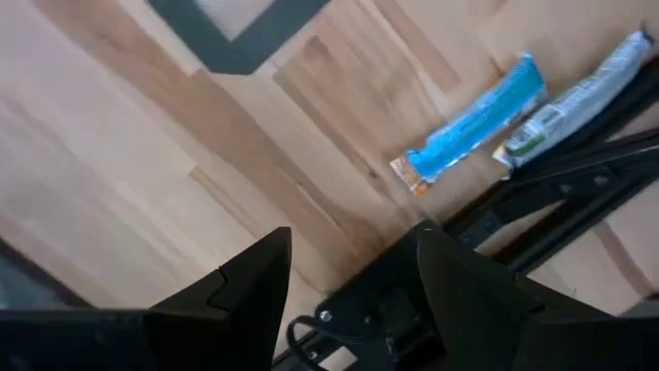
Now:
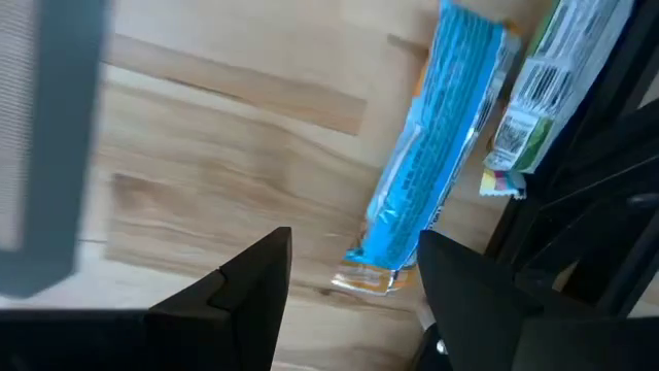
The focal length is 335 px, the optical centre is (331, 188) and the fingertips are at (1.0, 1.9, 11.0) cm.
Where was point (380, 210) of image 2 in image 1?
[440, 136]
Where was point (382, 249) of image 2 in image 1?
[430, 158]
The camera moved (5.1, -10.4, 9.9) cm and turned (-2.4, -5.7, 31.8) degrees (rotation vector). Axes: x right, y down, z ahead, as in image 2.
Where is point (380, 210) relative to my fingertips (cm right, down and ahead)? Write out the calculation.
In image 1: (440, 136)
Lens distortion: small
Corrected for the turn = (440, 136) rotated by (2.4, 5.7, -31.8) degrees = (428, 59)
Shift in y = 59 − 210 = -151 px
Pixels from centre = 59 − 188 = -129 px
Depth = (focal length × move down − pixels from centre × move ahead) / shift = (335 × (-10.4) − (-129) × 9.9) / (-151) = (-3484 − (-1277.1)) / (-151) = -2206.9 / (-151) = 14.6 cm
Right of the camera = (x − centre x) × depth / focal length = (380 − 331) × 14.6 / 335 = 2.1 cm
Down from the camera = (y − centre y) × depth / focal length = (210 − 188) × 14.6 / 335 = 1.0 cm
From the fingertips = (right, down, depth) − fingertips = (2.1, 1.0, 14.6) − (1.0, 1.9, 11.0) = (1.1, -0.9, 3.6) cm
Between the fingers? no
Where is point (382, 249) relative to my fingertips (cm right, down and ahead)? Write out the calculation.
In image 1: (430, 158)
Lens distortion: small
Corrected for the turn = (430, 158) rotated by (2.4, 5.7, -31.8) degrees = (430, 84)
Shift in y = 84 − 249 = -165 px
Pixels from centre = 84 − 188 = -104 px
Depth = (focal length × move down − pixels from centre × move ahead) / shift = (335 × (-10.4) − (-104) × 9.9) / (-165) = (-3484 − (-1029.6)) / (-165) = -2454.4 / (-165) = 14.9 cm
Right of the camera = (x − centre x) × depth / focal length = (382 − 331) × 14.9 / 335 = 2.3 cm
Down from the camera = (y − centre y) × depth / focal length = (249 − 188) × 14.9 / 335 = 2.7 cm
From the fingertips = (right, down, depth) − fingertips = (2.3, 2.7, 14.9) − (1.0, 1.9, 11.0) = (1.3, 0.8, 3.9) cm
Between the fingers? no
